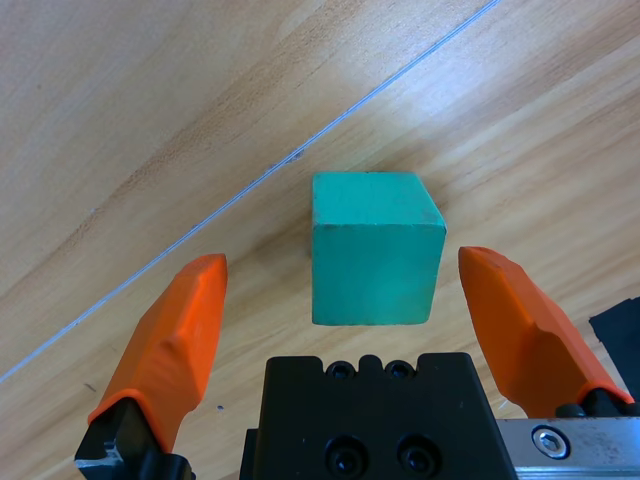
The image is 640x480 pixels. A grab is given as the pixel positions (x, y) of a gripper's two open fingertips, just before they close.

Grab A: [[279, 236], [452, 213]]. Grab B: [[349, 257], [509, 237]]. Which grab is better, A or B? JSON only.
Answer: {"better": "A", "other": "finger_hits_object"}

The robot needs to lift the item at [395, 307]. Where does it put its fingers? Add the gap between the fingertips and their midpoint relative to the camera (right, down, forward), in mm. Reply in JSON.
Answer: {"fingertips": [[265, 265], [473, 184]], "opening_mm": 85, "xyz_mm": [17, -6, 150]}

